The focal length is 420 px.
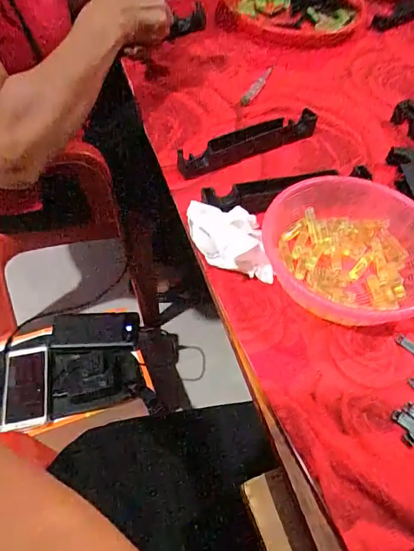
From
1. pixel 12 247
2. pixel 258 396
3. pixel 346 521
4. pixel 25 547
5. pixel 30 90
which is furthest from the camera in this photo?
pixel 12 247

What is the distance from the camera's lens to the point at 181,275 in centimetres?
91.0

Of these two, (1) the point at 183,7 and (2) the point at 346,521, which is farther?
(1) the point at 183,7

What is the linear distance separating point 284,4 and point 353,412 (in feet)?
2.628

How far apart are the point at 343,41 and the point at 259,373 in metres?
0.638

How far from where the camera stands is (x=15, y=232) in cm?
65.7

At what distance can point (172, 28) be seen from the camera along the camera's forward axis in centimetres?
57.9

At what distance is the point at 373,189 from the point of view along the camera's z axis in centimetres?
43.5

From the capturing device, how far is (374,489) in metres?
0.306

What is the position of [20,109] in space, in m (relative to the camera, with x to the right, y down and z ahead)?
(-0.210, -0.187, 0.467)

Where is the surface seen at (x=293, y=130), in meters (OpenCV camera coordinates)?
(0.113, -0.189, 0.540)

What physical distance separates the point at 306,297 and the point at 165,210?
46.9 cm

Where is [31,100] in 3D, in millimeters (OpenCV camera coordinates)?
(-193, -193, 456)

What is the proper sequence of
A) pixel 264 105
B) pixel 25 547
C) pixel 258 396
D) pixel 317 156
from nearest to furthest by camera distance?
pixel 25 547, pixel 258 396, pixel 317 156, pixel 264 105

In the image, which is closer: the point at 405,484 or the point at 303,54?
the point at 405,484

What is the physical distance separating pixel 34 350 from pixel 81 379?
105mm

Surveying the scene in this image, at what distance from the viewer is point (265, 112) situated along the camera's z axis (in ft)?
1.952

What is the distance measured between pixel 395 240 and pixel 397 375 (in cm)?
14.9

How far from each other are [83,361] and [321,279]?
1.556 feet

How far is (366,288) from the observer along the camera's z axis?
41.1 cm

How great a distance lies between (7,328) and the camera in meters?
0.826

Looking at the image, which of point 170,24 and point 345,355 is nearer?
point 345,355

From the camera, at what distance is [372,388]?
0.354 metres
